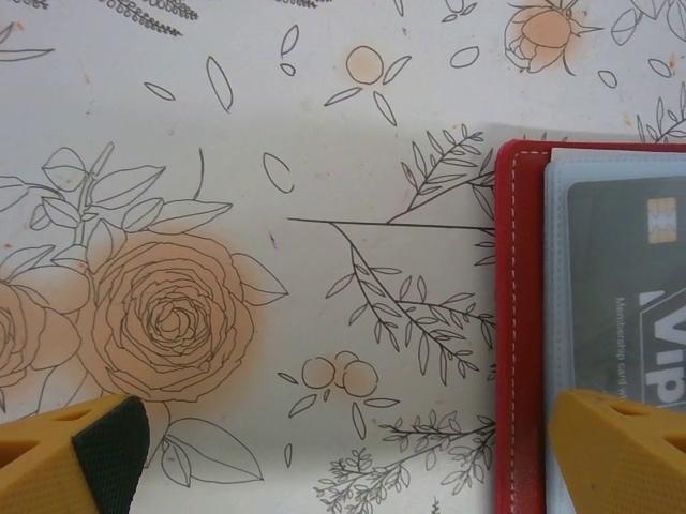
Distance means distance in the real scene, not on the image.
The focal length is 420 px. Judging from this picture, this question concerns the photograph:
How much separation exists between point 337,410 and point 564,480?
0.052 m

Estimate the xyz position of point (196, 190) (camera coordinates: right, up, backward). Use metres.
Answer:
(-0.033, 0.016, -0.099)

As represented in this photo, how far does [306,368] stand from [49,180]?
7.4 cm

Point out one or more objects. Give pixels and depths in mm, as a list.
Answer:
- floral tablecloth (215, 161): 100 mm
- card holder (522, 322): 97 mm

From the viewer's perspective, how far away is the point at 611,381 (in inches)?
3.84

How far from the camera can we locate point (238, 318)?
0.334 ft

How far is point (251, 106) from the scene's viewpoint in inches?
3.93

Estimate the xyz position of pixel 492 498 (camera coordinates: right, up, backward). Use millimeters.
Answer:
(41, -64, -112)

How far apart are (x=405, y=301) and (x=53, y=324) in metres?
0.084

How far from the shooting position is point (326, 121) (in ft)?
0.335

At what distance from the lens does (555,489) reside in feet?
0.326

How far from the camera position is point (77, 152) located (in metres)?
0.096

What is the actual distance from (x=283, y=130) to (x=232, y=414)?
0.070m

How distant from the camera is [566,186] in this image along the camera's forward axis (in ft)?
0.309

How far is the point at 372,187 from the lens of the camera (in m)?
0.104
